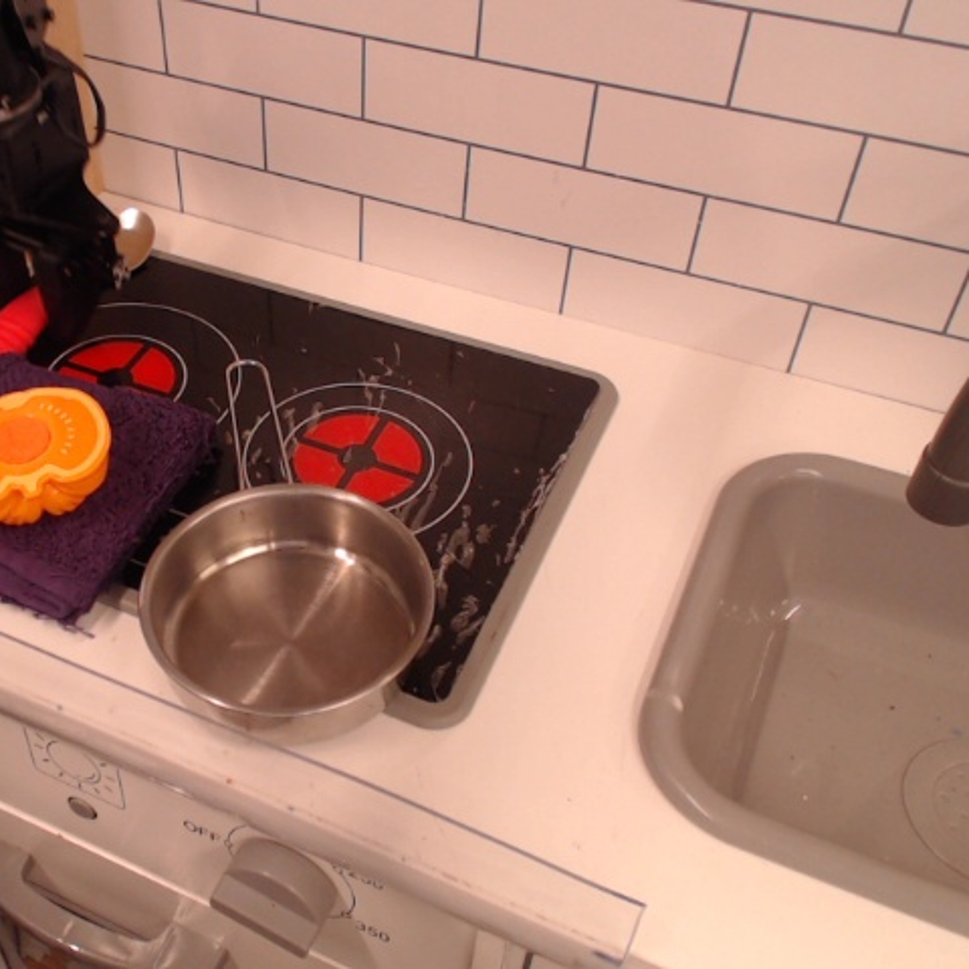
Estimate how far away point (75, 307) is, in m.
0.511
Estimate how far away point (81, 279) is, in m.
0.504
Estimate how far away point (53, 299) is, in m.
0.511
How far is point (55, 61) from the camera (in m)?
0.476
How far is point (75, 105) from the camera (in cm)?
48.9
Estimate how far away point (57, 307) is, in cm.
51.4
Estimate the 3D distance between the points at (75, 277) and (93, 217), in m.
0.030
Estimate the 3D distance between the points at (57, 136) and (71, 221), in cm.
3.6
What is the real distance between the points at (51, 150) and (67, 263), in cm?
4.4
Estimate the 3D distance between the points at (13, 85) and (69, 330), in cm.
10.8
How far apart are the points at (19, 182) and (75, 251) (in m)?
0.034
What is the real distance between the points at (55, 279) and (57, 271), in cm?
0.6
